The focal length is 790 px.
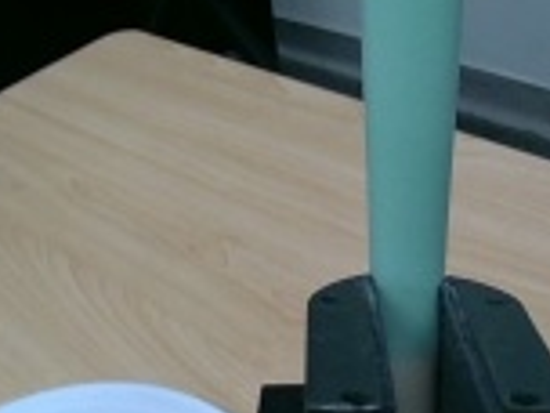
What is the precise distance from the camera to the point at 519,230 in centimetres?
45.1

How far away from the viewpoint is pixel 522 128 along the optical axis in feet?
5.305

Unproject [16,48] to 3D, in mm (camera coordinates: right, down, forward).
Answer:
(-517, -312, 1681)

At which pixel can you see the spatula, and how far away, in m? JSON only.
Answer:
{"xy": [410, 132], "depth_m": 0.087}

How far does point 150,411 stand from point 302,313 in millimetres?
99

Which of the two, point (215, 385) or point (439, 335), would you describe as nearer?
point (439, 335)

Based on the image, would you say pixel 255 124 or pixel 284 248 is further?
pixel 255 124

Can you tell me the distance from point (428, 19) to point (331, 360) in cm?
3.6

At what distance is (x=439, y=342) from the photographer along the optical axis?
10.2 cm

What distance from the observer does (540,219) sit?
456mm

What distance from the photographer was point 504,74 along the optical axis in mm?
1641

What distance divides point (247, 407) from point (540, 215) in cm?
21.1

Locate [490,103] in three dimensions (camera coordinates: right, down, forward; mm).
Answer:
(467, -220, 1698)

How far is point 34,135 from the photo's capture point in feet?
2.031

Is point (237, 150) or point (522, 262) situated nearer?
point (522, 262)

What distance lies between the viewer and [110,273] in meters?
0.475

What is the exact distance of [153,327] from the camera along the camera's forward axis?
17.05 inches

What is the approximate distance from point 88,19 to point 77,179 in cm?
130.0
